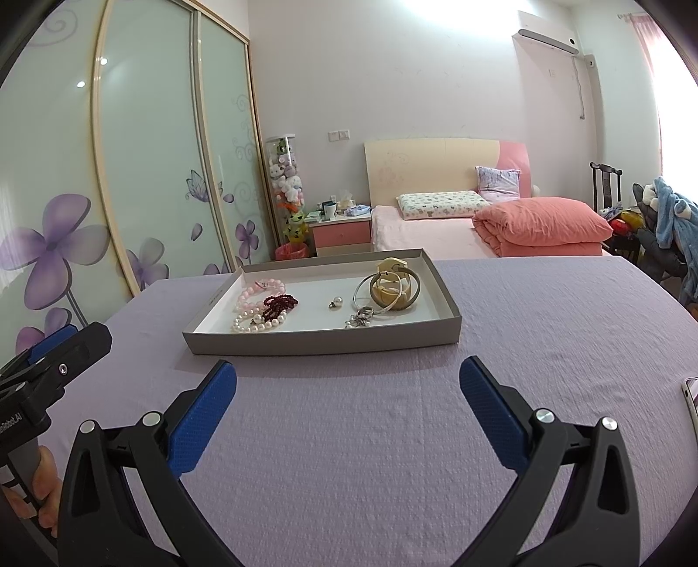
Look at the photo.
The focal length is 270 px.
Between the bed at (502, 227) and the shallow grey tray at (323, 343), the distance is 116.4 cm.
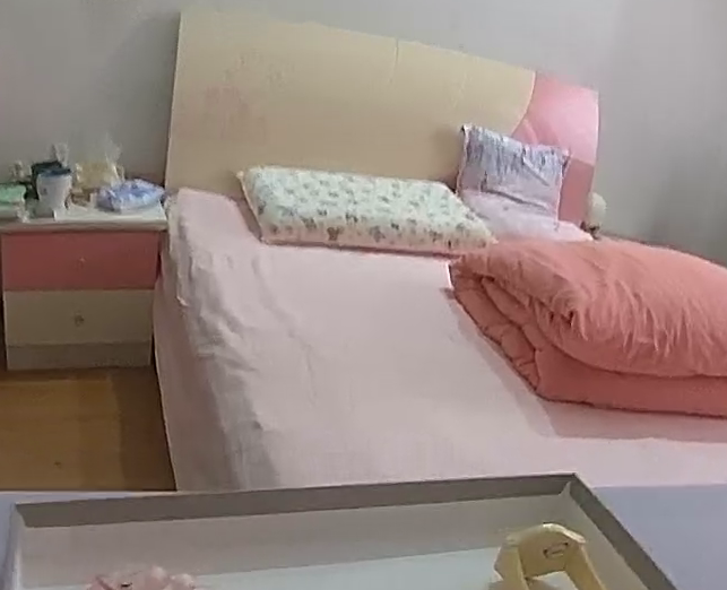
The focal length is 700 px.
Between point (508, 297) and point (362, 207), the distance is 54.1 cm.
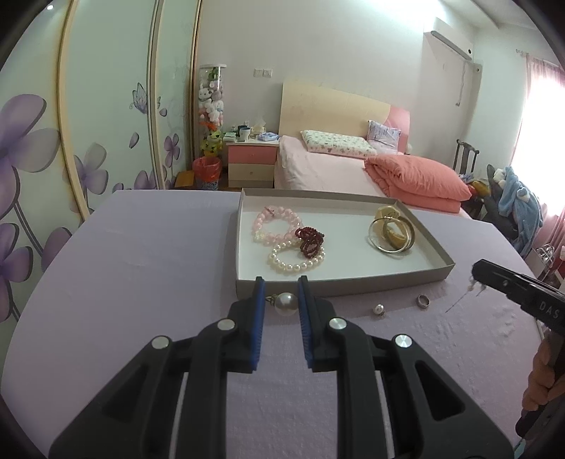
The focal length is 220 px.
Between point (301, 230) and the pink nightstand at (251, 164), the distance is 169.6 cm.
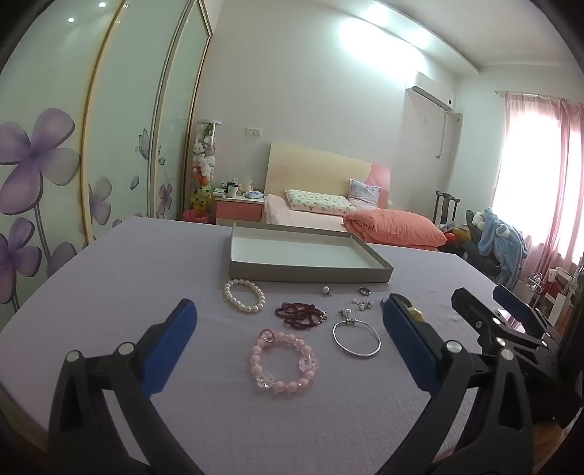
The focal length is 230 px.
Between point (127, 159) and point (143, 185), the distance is 29.5 cm.
